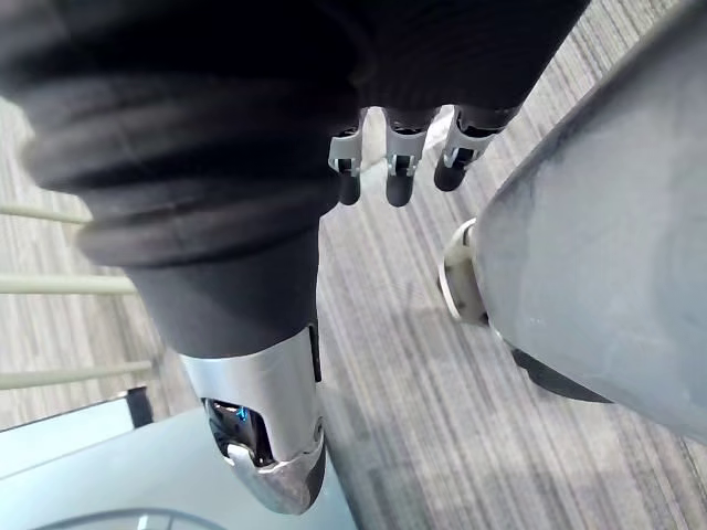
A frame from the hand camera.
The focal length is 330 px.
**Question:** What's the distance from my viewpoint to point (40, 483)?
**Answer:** 11.6 in

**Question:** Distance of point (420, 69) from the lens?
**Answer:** 2.7 in

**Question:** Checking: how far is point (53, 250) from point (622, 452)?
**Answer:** 57.5 in

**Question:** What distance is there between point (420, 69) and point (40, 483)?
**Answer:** 17.1 in

